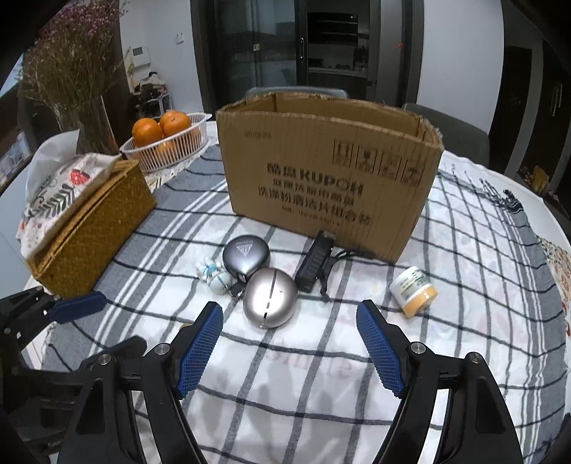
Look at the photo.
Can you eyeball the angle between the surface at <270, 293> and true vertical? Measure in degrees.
85 degrees.
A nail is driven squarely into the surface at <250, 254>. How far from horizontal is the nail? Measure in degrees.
80 degrees.
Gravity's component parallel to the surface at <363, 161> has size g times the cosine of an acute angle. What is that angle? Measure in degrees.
1 degree.
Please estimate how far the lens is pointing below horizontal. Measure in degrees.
45 degrees.
